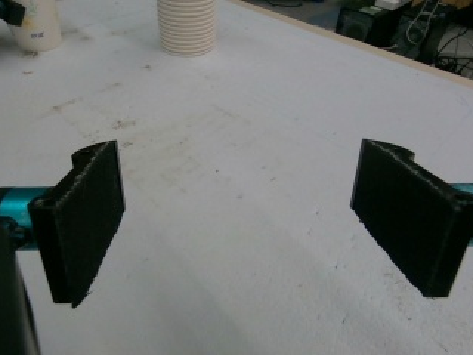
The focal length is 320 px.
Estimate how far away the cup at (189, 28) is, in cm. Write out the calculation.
Real size ≈ 6.7 cm
Endpoints: (160, 28), (215, 28)
Apparent size = 215 - 160 = 55 px
Depth = focal length · real size / apparent size = 320 · 6.7 / 55 = 39.0 cm
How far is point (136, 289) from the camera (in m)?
0.186
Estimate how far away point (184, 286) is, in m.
0.188
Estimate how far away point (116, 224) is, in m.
0.107
